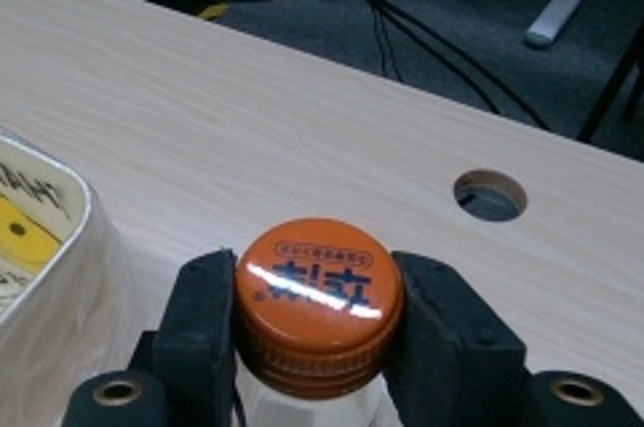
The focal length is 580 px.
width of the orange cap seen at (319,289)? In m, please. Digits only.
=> 0.025
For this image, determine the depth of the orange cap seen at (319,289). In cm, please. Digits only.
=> 9.0
